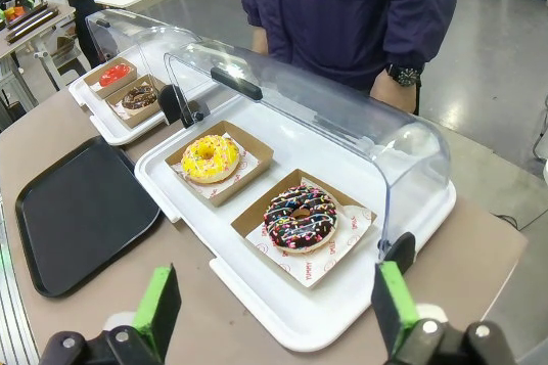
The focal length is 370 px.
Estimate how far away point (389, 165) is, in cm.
31.9
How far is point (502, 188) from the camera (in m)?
1.240
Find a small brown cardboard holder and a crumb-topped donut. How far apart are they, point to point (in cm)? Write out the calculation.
Small brown cardboard holder: pixel (216, 193), depth ≈ 53.5 cm
Crumb-topped donut: pixel (300, 217), depth ≈ 45.8 cm
Offset across the image ≈ 11.4 cm
Depth offset = 53.5 - 45.8 = 7.7 cm
Straight-line distance = √(offset across the image² + depth offset²) = √(11.4² + 7.7²) = 13.8 cm
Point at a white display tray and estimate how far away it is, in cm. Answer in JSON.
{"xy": [305, 318], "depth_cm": 39.2}
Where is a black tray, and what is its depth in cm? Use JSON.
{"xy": [84, 211], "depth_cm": 62.2}
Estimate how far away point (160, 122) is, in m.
0.736
